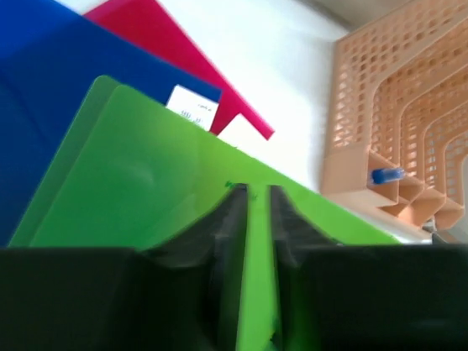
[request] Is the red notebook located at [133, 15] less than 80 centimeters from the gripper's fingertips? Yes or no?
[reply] yes
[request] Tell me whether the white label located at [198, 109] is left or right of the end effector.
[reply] left
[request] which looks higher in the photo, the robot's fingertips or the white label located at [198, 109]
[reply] the white label located at [198, 109]
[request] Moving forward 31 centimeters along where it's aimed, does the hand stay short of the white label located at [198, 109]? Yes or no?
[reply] no
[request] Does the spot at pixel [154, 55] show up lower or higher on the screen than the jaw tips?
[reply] higher
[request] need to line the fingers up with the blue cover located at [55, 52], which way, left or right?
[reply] left
